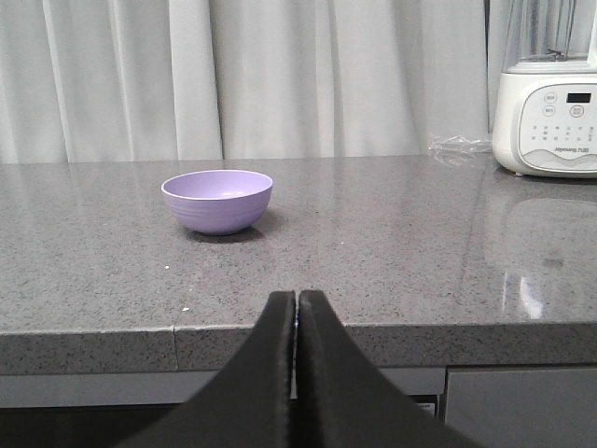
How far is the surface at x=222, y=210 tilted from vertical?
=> 16°
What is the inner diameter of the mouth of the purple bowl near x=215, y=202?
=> 127 mm
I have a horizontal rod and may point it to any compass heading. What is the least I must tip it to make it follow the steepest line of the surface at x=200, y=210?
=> 76°
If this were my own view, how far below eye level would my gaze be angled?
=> 20°
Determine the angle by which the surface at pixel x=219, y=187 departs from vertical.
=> 26°
